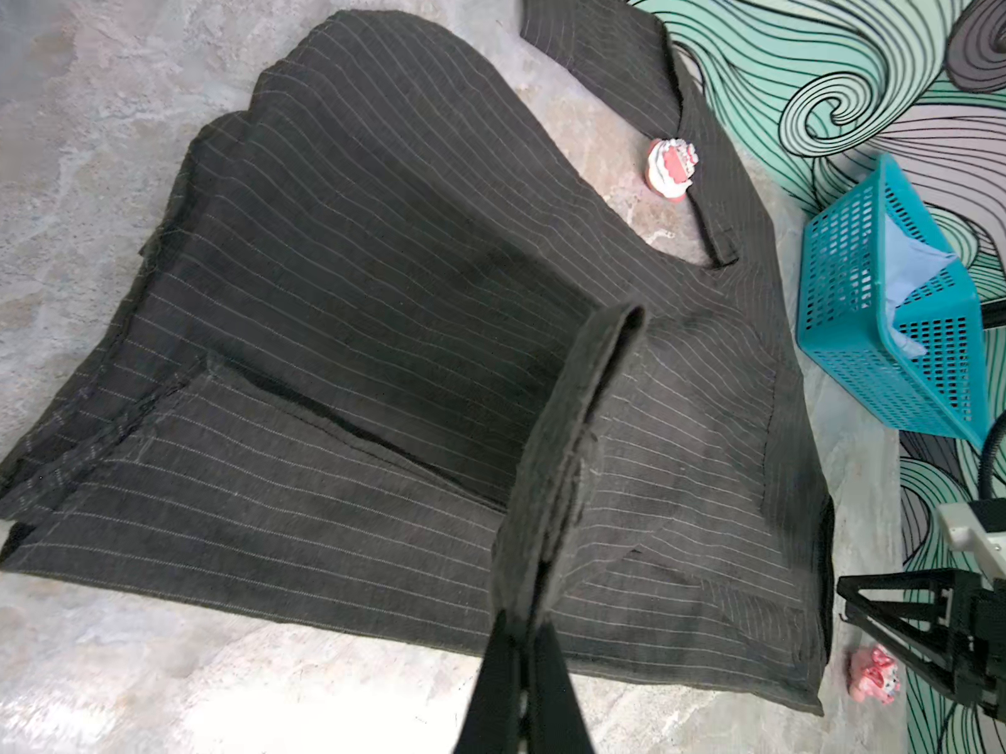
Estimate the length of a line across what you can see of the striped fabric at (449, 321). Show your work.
True size ≈ 39.3 cm
Endpoints: (396, 638), (493, 68)
Size in pixels = √((493 - 396)² + (638 - 68)²) = 578 px
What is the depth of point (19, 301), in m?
0.19
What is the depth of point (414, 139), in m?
0.30
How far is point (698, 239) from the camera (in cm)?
47.8
